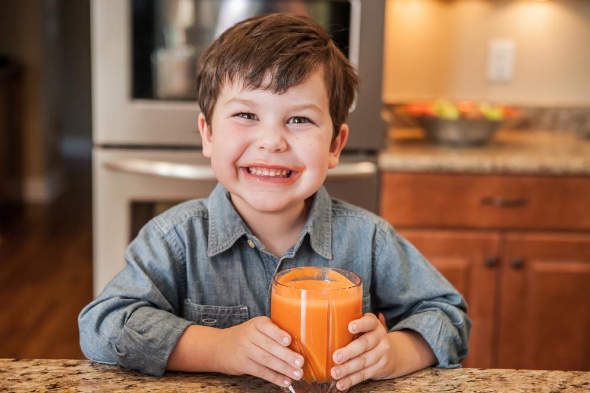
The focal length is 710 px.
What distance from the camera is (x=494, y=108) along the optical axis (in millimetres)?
2645

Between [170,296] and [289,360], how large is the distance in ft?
1.10

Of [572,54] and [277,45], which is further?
[572,54]

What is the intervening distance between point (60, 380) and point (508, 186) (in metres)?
1.72

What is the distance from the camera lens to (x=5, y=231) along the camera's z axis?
4.48m

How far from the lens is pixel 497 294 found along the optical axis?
2290mm

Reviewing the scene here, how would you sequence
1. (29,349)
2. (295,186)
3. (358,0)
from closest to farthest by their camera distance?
1. (295,186)
2. (358,0)
3. (29,349)

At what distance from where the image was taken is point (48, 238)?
438cm

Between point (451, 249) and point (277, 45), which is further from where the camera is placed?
point (451, 249)

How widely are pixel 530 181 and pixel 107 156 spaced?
1292 millimetres

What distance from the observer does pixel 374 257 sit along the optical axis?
3.60ft

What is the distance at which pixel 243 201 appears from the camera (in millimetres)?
1091

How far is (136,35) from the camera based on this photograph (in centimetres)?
211

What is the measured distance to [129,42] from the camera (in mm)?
2105

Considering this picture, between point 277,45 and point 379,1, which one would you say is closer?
point 277,45

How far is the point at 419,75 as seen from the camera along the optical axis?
9.16 feet

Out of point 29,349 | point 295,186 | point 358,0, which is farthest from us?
point 29,349

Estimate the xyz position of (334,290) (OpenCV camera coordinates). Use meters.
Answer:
(0.04, 0.10, 0.74)

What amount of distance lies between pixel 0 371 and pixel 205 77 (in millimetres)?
489

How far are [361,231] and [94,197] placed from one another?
1.30m

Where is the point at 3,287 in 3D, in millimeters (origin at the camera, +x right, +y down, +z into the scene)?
(-1418, 444, 3482)

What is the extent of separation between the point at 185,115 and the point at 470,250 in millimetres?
976

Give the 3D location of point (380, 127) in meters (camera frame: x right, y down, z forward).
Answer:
(0.26, -0.21, 2.17)
